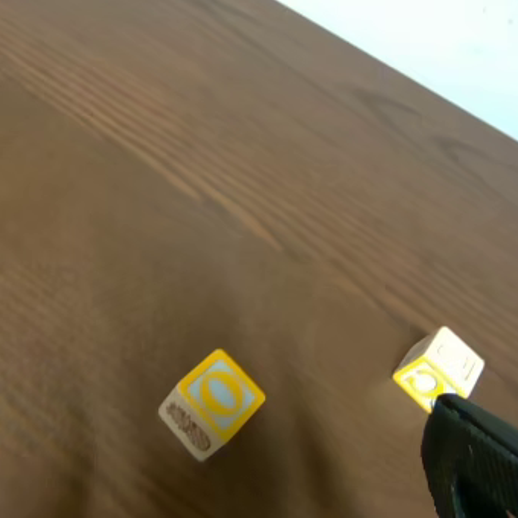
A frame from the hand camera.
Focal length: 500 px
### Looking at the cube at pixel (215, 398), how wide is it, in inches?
1.5 in.

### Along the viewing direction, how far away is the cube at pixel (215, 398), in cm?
20.0 cm.

